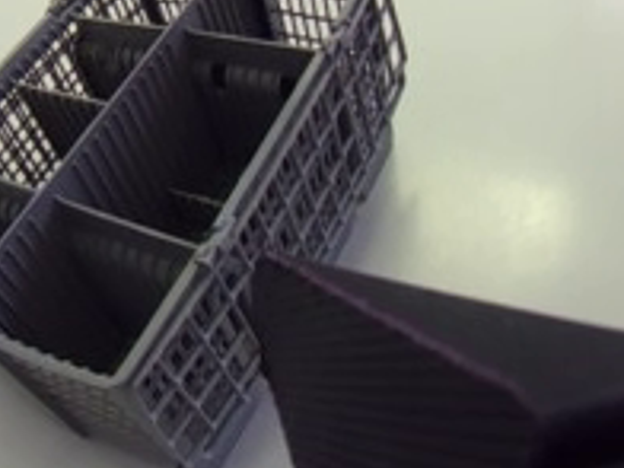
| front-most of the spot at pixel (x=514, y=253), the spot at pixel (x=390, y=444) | spot at pixel (x=390, y=444) |
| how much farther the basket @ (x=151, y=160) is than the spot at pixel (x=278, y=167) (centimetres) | 5.1 |
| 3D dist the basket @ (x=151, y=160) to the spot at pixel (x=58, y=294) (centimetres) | 7.3 |
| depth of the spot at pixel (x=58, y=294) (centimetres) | 27.3 |
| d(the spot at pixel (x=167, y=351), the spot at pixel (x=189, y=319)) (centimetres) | 1.3 |
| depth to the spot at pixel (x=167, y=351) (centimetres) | 22.0 |
